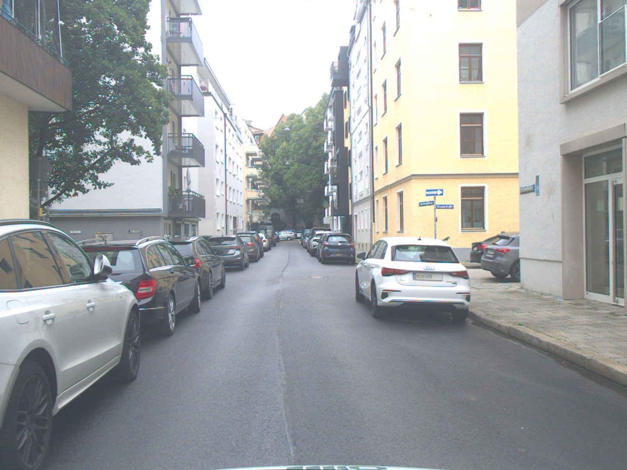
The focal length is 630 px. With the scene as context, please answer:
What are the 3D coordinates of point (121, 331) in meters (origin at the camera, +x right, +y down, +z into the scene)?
(-1.87, 0.90, 6.13)

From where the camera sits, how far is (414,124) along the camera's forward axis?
97.3 ft

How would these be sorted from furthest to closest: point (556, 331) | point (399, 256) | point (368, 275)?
point (368, 275), point (399, 256), point (556, 331)

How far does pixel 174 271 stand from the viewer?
29.5 ft

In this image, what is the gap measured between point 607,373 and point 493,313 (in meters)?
4.48

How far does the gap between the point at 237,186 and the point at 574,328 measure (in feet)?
205

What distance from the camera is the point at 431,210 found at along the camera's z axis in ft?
97.5

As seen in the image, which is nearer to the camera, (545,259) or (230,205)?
(545,259)

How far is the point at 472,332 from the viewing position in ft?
33.4

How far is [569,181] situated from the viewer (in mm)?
13007

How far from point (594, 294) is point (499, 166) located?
17891 millimetres

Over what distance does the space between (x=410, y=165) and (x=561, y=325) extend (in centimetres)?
2092

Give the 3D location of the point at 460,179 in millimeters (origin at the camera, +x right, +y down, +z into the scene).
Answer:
(6899, -2468, 29782)

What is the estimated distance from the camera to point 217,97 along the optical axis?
57.2m

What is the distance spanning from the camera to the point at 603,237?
12972 mm

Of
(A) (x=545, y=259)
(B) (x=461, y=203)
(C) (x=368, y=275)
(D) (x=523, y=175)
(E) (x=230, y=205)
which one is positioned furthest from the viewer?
(E) (x=230, y=205)

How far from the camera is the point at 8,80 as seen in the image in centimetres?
1202

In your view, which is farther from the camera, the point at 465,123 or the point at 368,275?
the point at 465,123

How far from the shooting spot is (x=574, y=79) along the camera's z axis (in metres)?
12.9

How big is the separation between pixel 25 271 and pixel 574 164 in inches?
454

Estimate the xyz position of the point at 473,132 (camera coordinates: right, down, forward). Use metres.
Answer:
(8.81, -5.37, 34.96)

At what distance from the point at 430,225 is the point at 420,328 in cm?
1959

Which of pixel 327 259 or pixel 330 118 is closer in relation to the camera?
pixel 327 259
